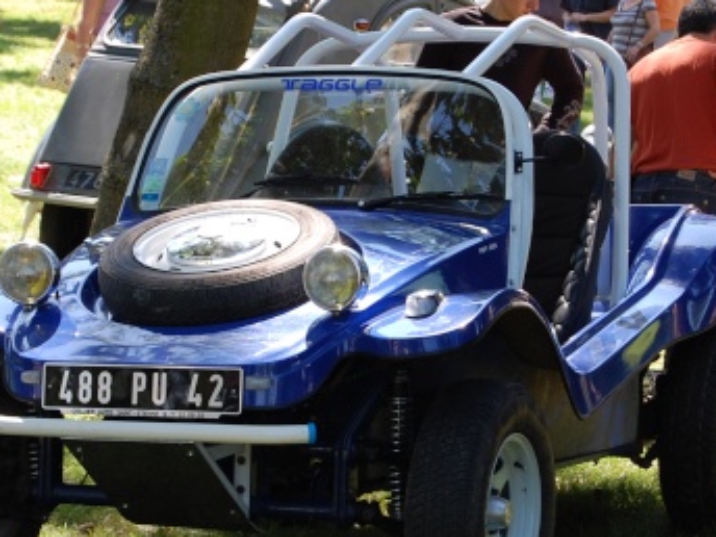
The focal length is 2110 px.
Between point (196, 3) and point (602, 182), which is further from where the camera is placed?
point (196, 3)

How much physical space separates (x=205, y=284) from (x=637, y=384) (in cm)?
195

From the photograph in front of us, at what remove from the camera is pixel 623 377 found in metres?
6.67

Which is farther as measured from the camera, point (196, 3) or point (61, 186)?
point (61, 186)

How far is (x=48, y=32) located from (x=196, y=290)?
67.1 feet

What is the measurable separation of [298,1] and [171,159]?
21.7ft

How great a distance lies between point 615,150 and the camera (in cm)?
735

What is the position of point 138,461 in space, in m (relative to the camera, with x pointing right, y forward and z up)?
(-0.61, 5.89, -0.54)

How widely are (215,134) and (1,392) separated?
1.27 meters

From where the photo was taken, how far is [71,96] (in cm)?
1239

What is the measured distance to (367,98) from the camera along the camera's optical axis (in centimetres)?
705

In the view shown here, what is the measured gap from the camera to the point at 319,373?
5.76m

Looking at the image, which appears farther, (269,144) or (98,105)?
(98,105)

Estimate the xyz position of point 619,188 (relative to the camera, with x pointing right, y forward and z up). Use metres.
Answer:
(0.90, 7.27, 0.28)

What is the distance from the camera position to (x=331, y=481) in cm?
610

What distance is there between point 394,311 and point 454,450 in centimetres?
46

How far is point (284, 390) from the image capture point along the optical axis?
5705mm

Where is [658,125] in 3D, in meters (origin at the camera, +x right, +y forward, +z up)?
(1.38, 9.69, 0.66)

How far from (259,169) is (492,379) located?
4.60 feet

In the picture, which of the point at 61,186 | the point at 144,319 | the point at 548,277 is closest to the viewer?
the point at 144,319

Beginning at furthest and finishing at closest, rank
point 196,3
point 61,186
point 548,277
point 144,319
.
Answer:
1. point 61,186
2. point 196,3
3. point 548,277
4. point 144,319

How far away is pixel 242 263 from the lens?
617cm

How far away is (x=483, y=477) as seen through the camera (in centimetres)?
577
